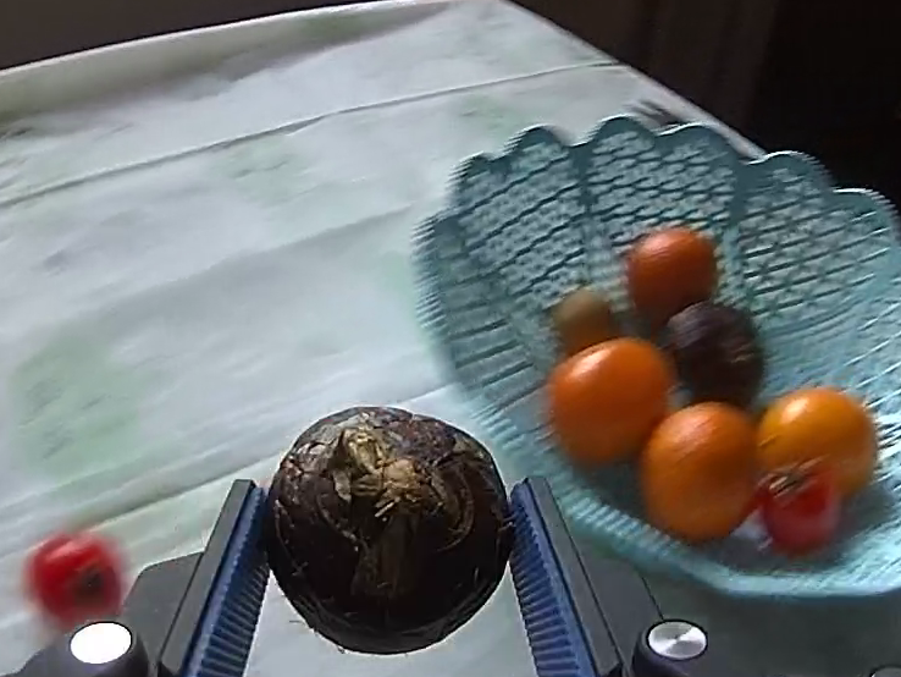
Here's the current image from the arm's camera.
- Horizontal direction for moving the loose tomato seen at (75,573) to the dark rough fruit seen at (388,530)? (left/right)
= right
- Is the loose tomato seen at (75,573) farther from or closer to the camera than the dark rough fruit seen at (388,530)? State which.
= farther
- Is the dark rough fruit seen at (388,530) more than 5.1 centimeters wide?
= No.
